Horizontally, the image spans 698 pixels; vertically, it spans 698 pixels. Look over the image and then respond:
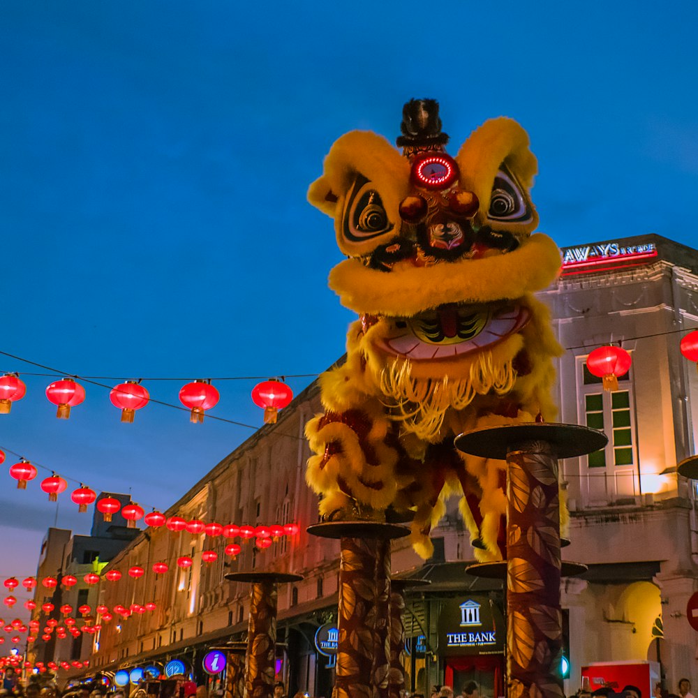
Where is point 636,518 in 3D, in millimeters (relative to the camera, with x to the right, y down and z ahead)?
(5363, 3153, 16125)

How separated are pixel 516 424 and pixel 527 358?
156cm

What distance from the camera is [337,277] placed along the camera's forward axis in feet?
23.1

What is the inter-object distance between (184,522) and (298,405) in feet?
15.7

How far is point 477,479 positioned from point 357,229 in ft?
7.81

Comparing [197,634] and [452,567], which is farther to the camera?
[197,634]

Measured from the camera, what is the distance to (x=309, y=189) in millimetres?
7793

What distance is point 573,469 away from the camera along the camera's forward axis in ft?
55.8

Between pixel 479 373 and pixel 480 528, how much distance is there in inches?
61.3

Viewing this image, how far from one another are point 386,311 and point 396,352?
0.43 m

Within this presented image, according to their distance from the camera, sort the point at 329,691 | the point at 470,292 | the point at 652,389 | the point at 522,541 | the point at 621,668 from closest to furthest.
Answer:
the point at 522,541 < the point at 470,292 < the point at 621,668 < the point at 652,389 < the point at 329,691

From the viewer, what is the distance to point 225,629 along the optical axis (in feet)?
90.2

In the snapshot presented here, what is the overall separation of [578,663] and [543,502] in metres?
11.8

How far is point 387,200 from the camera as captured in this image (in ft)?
23.0

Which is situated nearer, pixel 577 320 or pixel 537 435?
pixel 537 435

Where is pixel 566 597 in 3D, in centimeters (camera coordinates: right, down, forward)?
(403, 462, 1606)

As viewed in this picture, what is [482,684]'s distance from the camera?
17.5 meters

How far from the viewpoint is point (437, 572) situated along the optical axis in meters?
16.9

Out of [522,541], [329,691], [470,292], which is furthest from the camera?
[329,691]

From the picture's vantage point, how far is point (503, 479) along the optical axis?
275 inches

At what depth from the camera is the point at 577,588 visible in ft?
52.7

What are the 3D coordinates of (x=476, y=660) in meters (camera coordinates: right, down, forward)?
(2.52, 6.16, 17.12)

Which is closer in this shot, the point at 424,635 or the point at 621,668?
the point at 621,668
